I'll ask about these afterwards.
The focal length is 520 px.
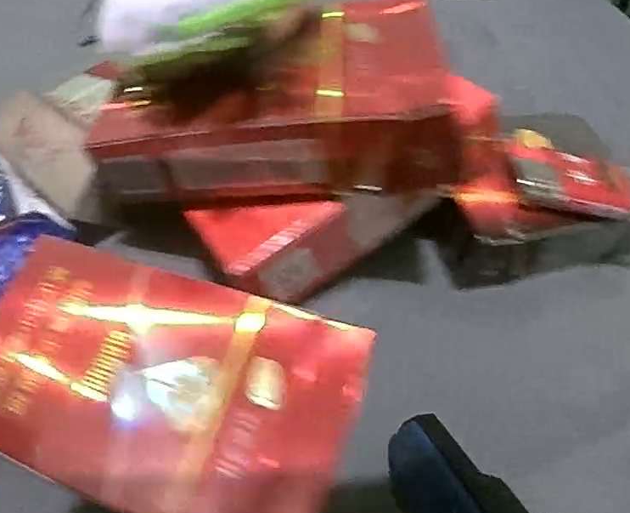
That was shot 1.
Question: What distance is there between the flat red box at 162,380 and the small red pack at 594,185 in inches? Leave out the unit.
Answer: 5.3

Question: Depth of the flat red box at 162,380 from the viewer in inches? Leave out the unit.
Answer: 3.9

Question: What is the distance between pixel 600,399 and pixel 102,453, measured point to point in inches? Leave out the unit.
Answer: 5.3

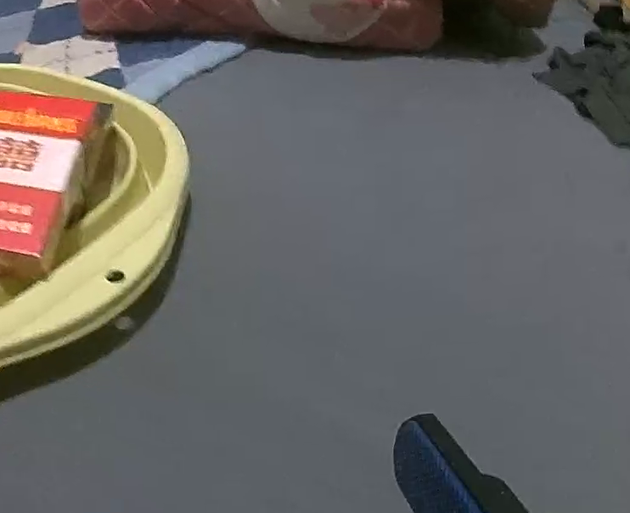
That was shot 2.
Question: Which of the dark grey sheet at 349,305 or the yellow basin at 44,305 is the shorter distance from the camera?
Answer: yellow basin

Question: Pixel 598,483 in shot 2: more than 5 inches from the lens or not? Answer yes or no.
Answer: yes

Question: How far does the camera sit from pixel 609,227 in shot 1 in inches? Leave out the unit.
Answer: 6.0

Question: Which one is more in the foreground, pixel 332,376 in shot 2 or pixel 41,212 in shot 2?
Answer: pixel 41,212 in shot 2

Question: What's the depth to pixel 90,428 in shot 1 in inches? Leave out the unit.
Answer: 3.6

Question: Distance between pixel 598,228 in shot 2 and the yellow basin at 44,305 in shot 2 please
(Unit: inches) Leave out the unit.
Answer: 13.5

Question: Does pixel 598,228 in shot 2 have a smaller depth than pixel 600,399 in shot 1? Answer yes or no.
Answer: no

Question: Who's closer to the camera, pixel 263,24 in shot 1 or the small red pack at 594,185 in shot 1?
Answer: pixel 263,24 in shot 1

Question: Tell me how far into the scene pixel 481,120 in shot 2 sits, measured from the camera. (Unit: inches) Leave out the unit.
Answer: 16.5

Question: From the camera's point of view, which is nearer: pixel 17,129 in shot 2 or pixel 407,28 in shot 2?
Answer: pixel 17,129 in shot 2

